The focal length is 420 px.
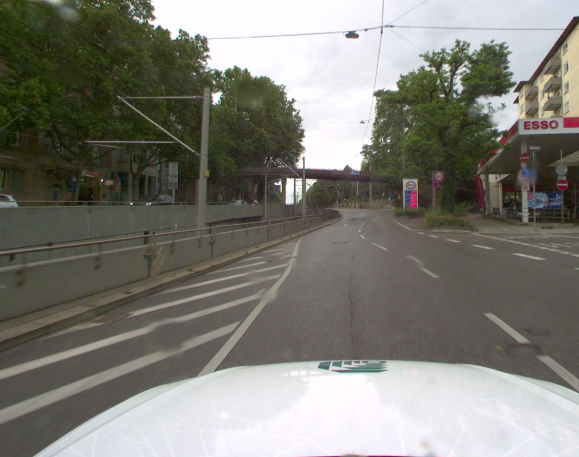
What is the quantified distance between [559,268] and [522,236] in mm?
9148

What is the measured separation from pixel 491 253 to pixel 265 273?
6627 millimetres

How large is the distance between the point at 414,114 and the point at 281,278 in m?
18.1

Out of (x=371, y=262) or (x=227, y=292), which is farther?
(x=371, y=262)

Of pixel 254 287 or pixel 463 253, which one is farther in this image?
pixel 463 253

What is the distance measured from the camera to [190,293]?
8.17m

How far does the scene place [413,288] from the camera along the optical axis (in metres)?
7.41

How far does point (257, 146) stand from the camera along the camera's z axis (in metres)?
66.3

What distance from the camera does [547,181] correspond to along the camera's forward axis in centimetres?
4721

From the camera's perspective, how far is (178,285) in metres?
9.13

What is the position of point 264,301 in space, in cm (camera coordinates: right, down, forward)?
(-36, 118, 716)

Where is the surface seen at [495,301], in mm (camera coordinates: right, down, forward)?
(3134, 1098, 6031)

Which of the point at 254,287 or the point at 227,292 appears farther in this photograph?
the point at 254,287

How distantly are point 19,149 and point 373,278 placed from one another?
40314mm

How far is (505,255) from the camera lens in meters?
10.9

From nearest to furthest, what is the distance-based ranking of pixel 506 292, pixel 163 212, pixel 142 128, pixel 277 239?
pixel 506 292 → pixel 277 239 → pixel 163 212 → pixel 142 128

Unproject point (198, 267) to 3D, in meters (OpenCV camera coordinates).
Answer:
(-2.16, 0.94, 10.96)

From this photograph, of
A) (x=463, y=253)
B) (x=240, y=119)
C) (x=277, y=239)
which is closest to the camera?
(x=463, y=253)

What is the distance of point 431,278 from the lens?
27.4 ft

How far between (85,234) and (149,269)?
41.6ft

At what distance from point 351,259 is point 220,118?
46.5 meters

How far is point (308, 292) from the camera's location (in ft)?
24.8

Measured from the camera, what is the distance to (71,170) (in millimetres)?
44701
